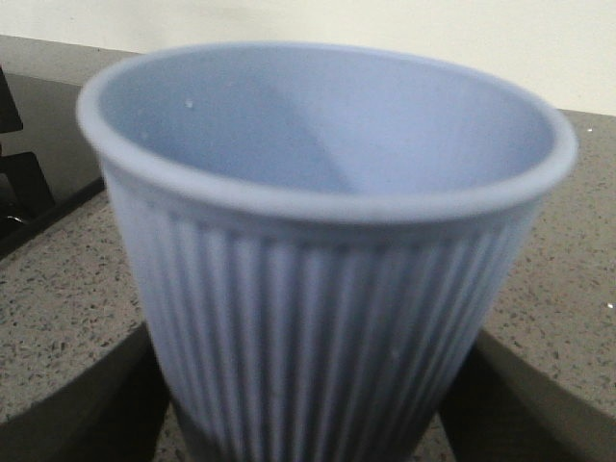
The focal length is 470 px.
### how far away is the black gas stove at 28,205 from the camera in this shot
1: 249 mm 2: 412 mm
1

